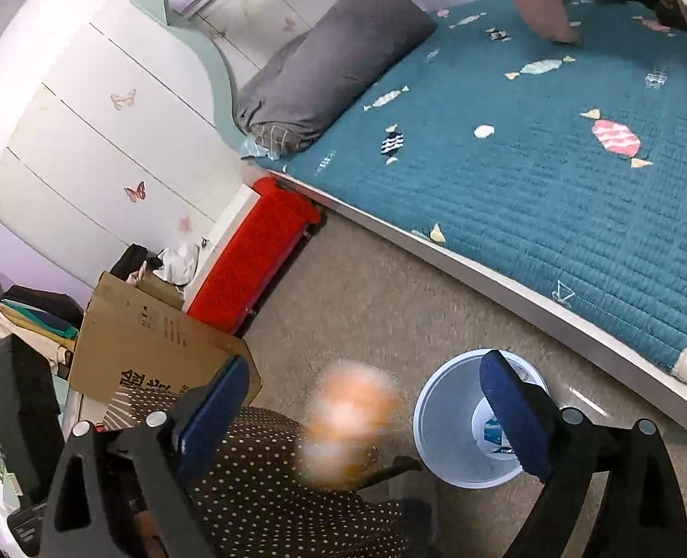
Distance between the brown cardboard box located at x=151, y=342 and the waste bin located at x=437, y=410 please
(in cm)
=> About 102.8 centimetres.
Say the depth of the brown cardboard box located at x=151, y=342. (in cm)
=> Looks like 99.0 centimetres.
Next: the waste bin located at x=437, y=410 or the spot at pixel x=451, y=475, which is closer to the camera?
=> The spot at pixel x=451, y=475 is closest.
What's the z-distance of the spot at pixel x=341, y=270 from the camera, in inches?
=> The depth is 51.1 inches.
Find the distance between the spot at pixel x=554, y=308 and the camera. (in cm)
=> The spot at pixel x=554, y=308 sits about 30.8 centimetres away.
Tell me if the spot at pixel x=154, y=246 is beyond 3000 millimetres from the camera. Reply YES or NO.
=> NO
